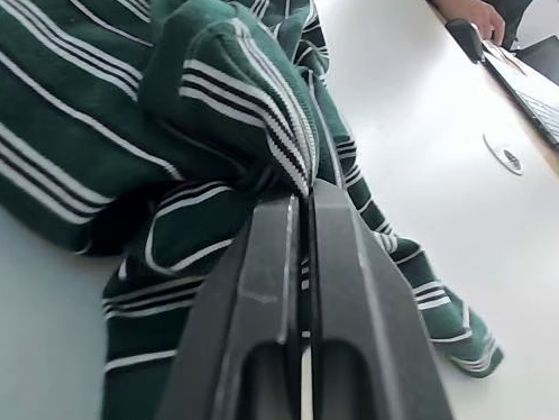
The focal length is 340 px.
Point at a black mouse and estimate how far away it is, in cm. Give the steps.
Position in the image: (461, 29)
Endpoints: (454, 19), (483, 55)
Span in pixels = √((483 - 454)² + (55 - 19)²) = 46 px
Real span ≈ 9.8 cm
Distance from the camera = focal length · real span / span in pixels = 340 · 9.8 / 46 = 72.4 cm
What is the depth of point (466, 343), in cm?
15.6
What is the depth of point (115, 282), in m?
0.088
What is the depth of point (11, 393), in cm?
8.5
